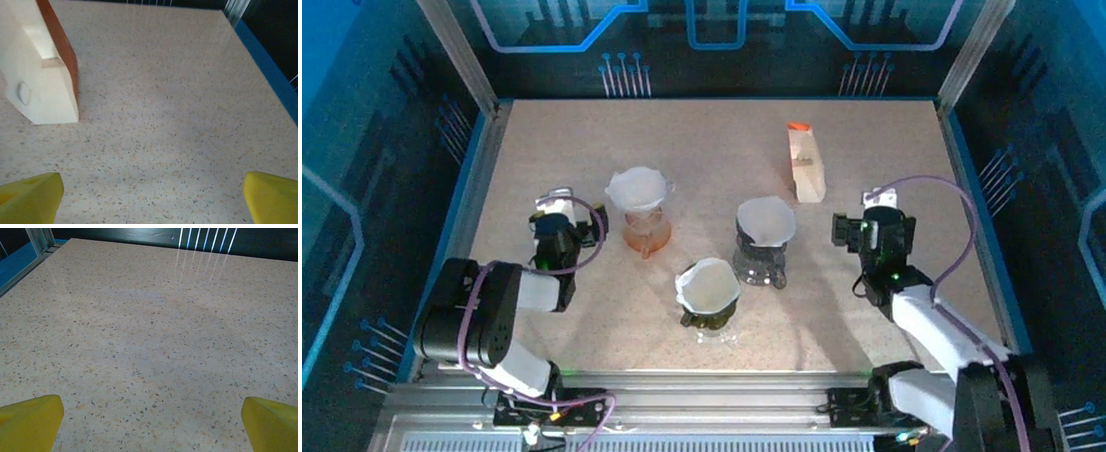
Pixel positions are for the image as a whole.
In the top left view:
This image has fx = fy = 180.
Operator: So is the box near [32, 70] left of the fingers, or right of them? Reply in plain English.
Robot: In this image, the box near [32, 70] sits on the gripper's left.
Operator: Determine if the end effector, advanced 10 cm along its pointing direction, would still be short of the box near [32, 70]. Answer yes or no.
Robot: yes
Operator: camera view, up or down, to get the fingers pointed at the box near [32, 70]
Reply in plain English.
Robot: Seen from the hand camera, aiming at the box near [32, 70] calls for a shift up.
